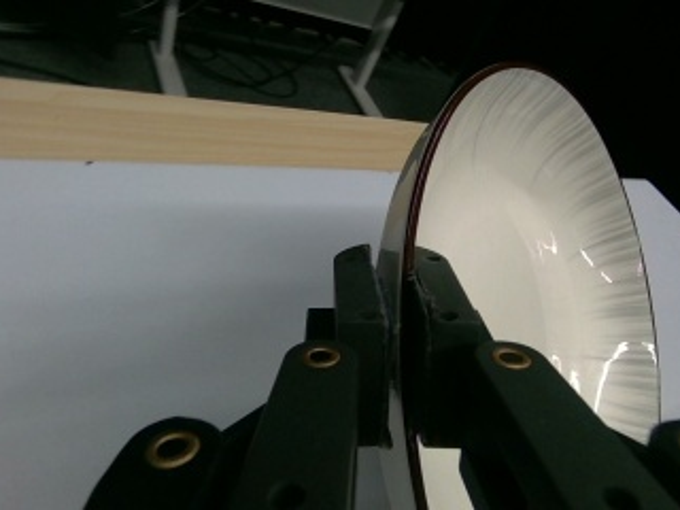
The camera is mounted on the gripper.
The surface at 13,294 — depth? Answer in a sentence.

Along the camera's viewing axis, the surface at 13,294 is 19.2 centimetres out.

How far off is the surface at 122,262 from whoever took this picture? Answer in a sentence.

The scene depth at the surface at 122,262 is 22.0 centimetres.

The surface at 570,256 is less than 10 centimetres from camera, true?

no

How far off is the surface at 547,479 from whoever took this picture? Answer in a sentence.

The distance between the lens and the surface at 547,479 is 4.9 centimetres.

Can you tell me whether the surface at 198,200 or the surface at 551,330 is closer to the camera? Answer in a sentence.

From the camera's viewpoint, the closer of the surface at 198,200 and the surface at 551,330 is the surface at 551,330.

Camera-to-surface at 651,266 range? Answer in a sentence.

The surface at 651,266 appears at a camera distance of 43.6 centimetres.

